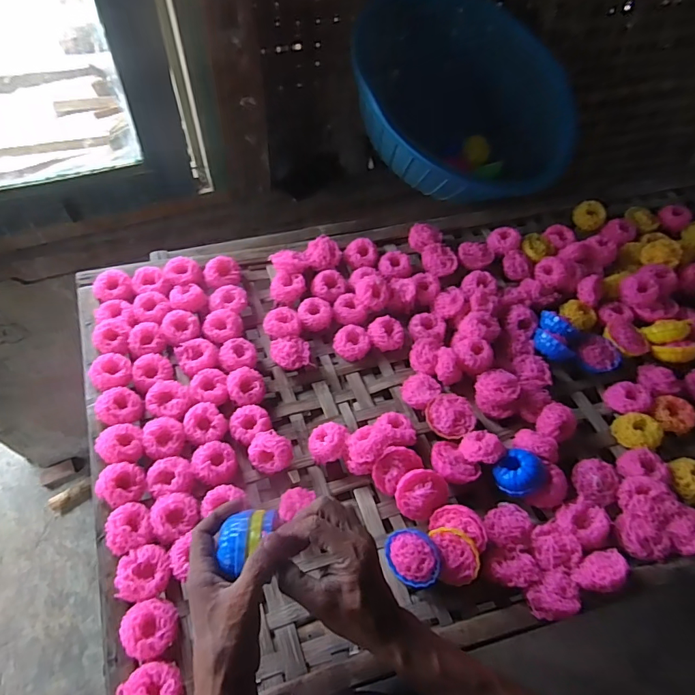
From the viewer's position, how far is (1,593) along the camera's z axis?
114.3cm

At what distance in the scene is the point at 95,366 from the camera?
21.46 inches

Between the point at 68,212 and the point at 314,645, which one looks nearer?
the point at 314,645

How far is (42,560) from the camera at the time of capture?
1.184 meters

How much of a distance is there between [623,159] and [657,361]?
780 millimetres

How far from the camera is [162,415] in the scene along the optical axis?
53.7 cm

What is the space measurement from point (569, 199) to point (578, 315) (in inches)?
11.23

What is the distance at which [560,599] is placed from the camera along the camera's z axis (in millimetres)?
442

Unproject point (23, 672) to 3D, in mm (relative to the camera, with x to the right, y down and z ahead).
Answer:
(-853, 857, 1038)

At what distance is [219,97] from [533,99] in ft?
1.865

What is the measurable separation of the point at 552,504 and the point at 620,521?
0.235 ft

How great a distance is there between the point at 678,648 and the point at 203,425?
1.425 meters

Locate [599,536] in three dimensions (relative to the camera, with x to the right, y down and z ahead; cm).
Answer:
(27.6, 21.1, 49.3)

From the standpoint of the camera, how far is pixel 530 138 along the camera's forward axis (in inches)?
34.84

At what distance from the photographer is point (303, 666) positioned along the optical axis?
420 mm

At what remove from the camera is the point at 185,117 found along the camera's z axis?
82.5cm

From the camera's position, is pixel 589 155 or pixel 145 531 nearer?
pixel 145 531

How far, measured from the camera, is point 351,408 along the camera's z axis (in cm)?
60.6

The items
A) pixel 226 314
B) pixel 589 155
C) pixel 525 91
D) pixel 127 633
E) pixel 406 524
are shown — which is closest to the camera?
pixel 127 633

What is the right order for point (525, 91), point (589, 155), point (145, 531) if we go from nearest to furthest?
point (145, 531), point (525, 91), point (589, 155)

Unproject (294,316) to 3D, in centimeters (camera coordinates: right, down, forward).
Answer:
(-7.9, -4.2, 64.4)

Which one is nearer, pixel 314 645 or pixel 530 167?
pixel 314 645

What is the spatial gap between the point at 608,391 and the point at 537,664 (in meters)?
0.960
